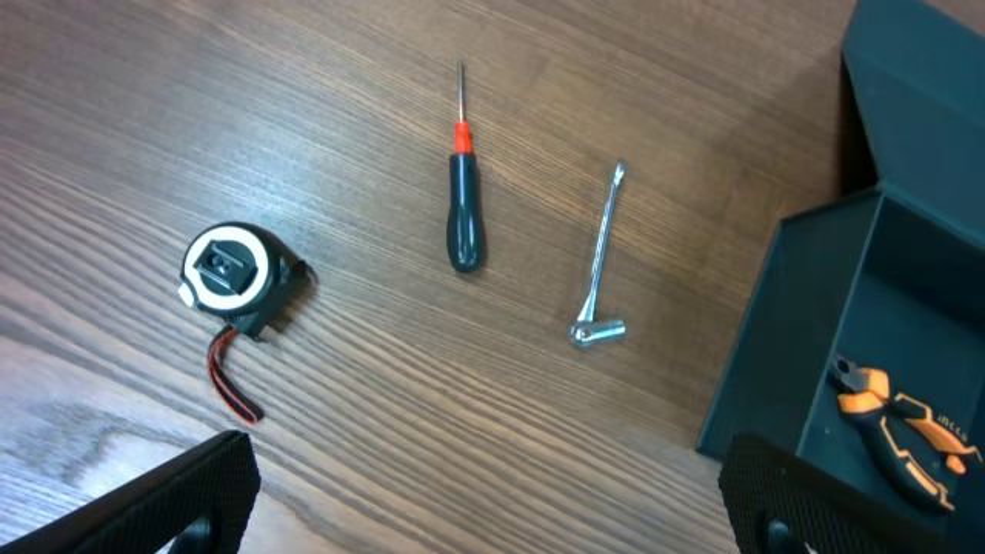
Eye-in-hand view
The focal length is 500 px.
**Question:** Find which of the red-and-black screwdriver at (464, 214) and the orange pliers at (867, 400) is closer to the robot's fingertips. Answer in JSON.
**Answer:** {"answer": "red-and-black screwdriver"}

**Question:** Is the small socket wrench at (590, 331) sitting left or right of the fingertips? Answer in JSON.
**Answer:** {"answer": "right"}

